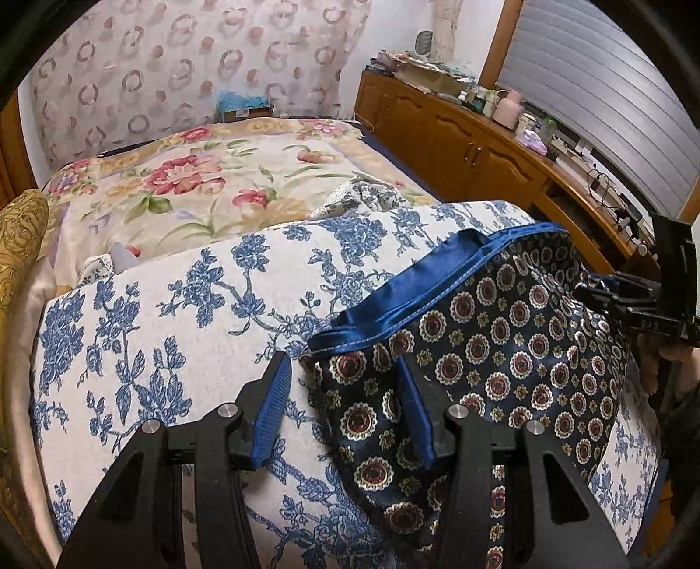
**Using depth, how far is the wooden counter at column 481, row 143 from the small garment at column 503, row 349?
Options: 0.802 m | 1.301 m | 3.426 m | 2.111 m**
1.301 m

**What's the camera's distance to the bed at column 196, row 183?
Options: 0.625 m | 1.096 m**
0.625 m

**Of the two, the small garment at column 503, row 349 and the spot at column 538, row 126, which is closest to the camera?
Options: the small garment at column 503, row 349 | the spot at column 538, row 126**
the small garment at column 503, row 349

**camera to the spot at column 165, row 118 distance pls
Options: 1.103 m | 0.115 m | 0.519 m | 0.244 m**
1.103 m

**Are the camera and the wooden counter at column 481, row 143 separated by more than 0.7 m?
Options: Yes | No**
Yes

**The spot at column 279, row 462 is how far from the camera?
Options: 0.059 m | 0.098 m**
0.098 m

